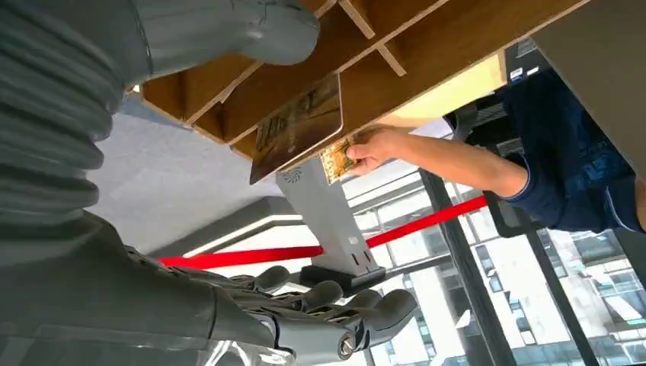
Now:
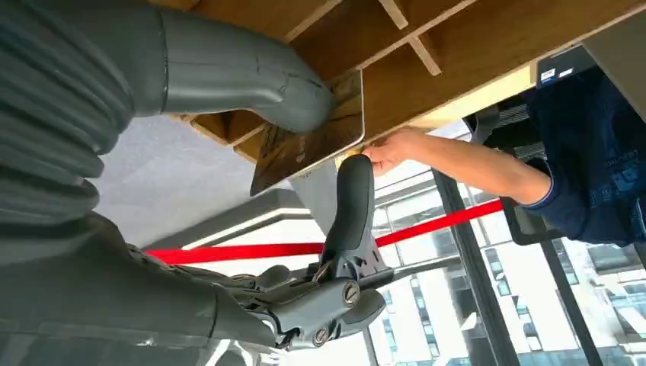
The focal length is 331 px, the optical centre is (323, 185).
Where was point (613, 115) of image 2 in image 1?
[582, 110]
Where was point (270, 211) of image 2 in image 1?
[261, 218]
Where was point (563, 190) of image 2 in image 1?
[539, 181]
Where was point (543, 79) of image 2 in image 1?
[512, 78]
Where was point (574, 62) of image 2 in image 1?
[539, 61]
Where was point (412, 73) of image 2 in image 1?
[382, 77]
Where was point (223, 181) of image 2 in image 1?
[213, 190]
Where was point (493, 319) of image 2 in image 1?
[486, 316]
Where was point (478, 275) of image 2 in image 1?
[470, 273]
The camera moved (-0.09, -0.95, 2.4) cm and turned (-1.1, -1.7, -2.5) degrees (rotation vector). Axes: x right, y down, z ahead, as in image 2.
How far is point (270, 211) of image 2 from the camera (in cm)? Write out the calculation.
Match in image 1: (261, 218)
Lens distortion: small
Corrected for the turn = (261, 218) rotated by (1.1, 1.7, 2.5) degrees = (270, 209)
Parallax in y = 209 - 211 = -2 px, too small to triangulate
Estimated depth: about 331.1 cm
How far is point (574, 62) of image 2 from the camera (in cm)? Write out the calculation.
Match in image 1: (539, 61)
Lens distortion: small
Corrected for the turn = (539, 61) rotated by (1.1, 1.7, 2.5) degrees = (560, 61)
Parallax in x = 560 - 574 = -14 px
Pixels from centre = 560 - 323 = 237 px
Depth = (focal length * move right - pixels from centre * move ahead) / parallax = (331 * (-0.09) - 237 * 2.4) / (-14) = (-29.79 - 568.8) / (-14) = -598.59 / (-14) = 42.8 cm
